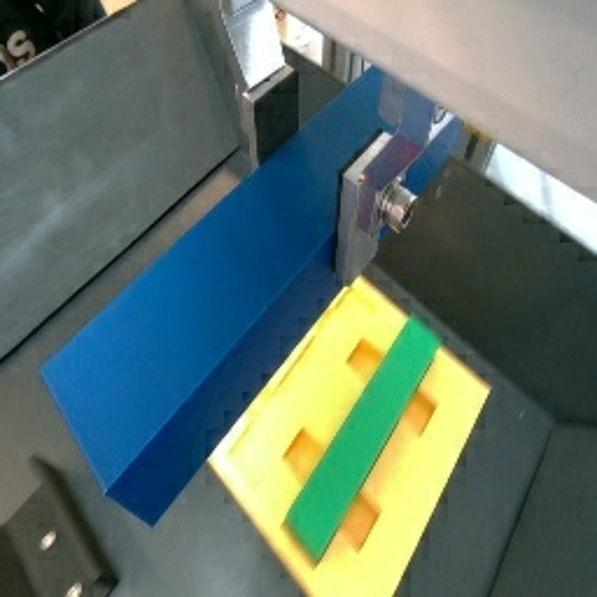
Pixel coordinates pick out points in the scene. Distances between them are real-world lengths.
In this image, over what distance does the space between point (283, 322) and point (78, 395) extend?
69mm

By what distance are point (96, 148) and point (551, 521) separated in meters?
0.621

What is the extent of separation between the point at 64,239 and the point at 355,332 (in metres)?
0.391

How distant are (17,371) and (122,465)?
17.94 inches

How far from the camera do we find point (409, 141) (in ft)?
0.383

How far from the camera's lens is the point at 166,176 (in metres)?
0.547

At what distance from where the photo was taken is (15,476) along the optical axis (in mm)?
396

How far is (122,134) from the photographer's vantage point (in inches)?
20.27

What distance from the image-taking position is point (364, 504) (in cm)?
34.9

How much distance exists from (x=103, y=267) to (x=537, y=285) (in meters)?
0.526

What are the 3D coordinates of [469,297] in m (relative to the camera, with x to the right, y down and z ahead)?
(0.205, -0.001, 0.417)

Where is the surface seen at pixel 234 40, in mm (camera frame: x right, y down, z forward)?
(-21, -70, 130)

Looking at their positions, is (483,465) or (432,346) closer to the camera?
(432,346)

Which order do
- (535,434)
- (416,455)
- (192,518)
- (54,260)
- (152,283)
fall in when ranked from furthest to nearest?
(54,260)
(535,434)
(192,518)
(416,455)
(152,283)

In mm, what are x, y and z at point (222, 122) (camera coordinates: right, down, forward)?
(-112, -215, 590)

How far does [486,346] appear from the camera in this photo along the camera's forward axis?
1.428 feet

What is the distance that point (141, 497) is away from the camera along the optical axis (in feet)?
0.370

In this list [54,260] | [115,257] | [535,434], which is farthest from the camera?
[115,257]

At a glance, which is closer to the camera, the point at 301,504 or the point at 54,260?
the point at 301,504

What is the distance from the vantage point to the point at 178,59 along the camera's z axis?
549 millimetres

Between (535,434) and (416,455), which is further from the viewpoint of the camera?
(535,434)

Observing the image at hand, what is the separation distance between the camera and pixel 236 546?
366 mm

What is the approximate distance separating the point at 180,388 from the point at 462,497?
37.6 cm
